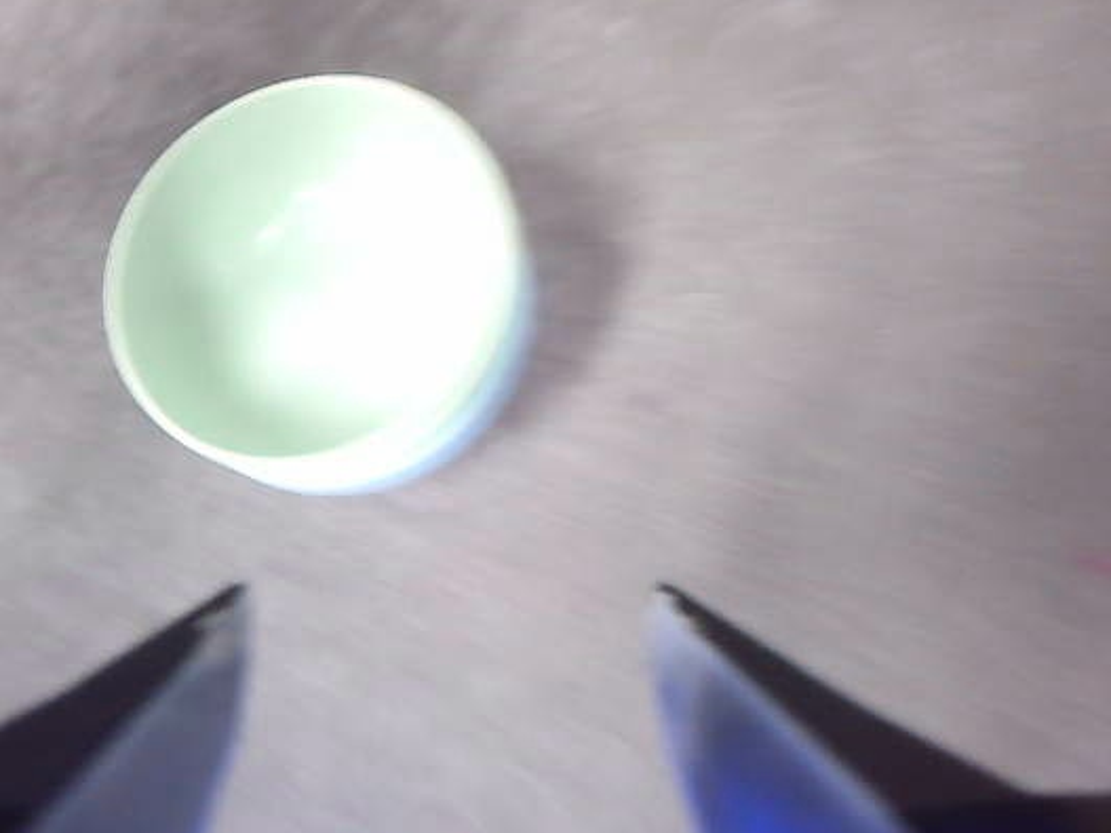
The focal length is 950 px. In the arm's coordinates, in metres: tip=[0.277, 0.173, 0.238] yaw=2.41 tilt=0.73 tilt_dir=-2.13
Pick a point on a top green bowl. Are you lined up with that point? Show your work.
Top green bowl: at (315, 275)
Spot straight below the gripper: (546, 724)
Error right in the picture ≈ -0.088 m
Error up in the picture ≈ 0.173 m
Picture right, in the arm's axes = (cos(yaw), sin(yaw)) = (cos(2.41), sin(2.41)) = (-0.744, 0.668)
Picture up, in the arm's axes = (-sin(yaw), cos(yaw)) = (-0.668, -0.744)
Move = error right × picture right + error up × picture up = -0.088 × (-0.744, 0.668) + 0.173 × (-0.668, -0.744) = (-0.050, -0.187) m
Target = tip + move = (0.277, 0.173) + (-0.050, -0.187) = (0.227, -0.014) m
Length of the move = √((-0.050)² + (-0.187)²) = 0.194 m
Lined up (within 0.02 m)? 0.194 ≥ 0.02, so no
